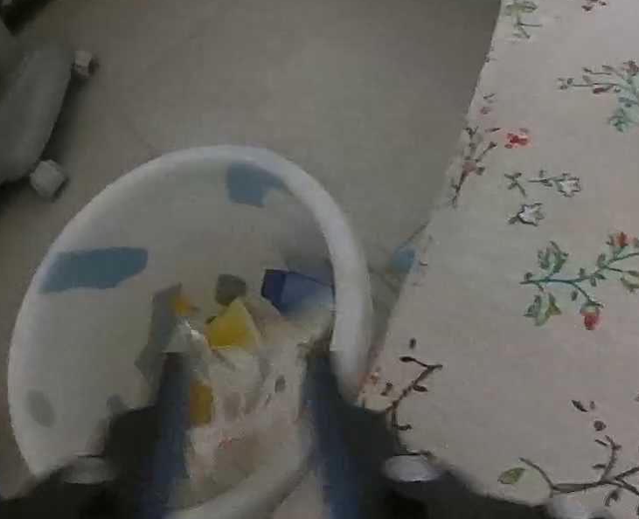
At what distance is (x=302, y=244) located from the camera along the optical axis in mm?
302

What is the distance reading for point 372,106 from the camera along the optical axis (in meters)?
0.66

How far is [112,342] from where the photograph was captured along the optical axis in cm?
30.8

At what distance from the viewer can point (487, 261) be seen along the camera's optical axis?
0.18 metres

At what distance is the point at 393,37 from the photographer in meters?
0.70

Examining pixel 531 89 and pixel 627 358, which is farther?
pixel 531 89

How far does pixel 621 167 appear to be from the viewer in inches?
6.84

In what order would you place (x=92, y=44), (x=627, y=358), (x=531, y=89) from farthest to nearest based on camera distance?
(x=92, y=44) → (x=531, y=89) → (x=627, y=358)

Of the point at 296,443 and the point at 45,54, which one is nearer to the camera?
the point at 296,443

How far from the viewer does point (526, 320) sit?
165mm

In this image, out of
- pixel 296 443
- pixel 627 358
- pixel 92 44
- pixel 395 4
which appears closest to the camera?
pixel 627 358

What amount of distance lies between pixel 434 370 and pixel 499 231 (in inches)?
2.10

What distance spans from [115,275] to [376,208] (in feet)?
1.14

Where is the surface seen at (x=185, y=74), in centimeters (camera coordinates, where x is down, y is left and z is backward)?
(-30.6, 21.7, -83.6)

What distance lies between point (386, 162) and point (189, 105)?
355mm

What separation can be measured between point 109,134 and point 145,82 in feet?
0.39

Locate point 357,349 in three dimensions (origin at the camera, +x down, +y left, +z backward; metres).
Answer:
(0.031, -0.014, -0.187)

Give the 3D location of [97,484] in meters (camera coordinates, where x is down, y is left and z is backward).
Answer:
(0.036, 0.034, -0.075)

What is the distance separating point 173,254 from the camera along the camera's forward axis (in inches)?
12.53

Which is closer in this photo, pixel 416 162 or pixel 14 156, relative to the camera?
pixel 416 162

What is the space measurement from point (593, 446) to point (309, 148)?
0.57m

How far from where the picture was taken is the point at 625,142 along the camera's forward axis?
17.7cm

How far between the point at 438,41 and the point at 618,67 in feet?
1.73
